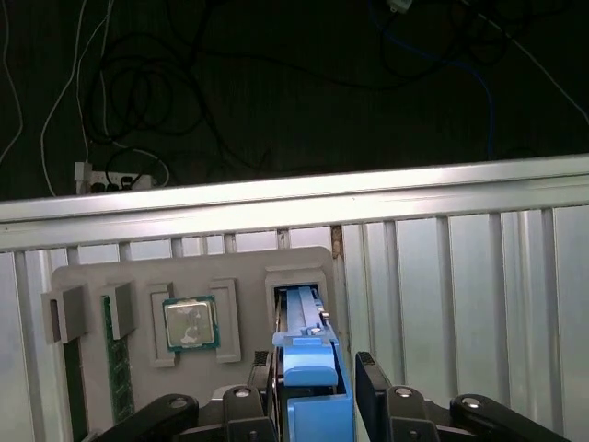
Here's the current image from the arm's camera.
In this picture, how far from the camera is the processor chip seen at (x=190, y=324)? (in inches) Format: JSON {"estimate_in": 9.9}
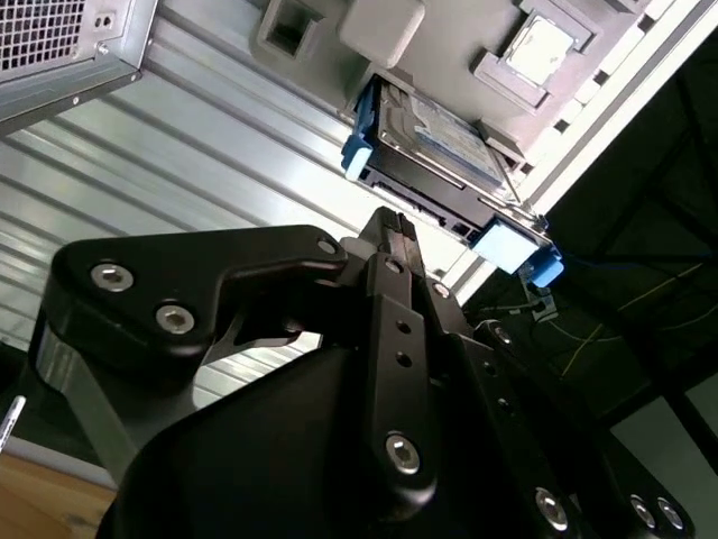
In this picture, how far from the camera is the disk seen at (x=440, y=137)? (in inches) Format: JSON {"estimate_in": 9.7}
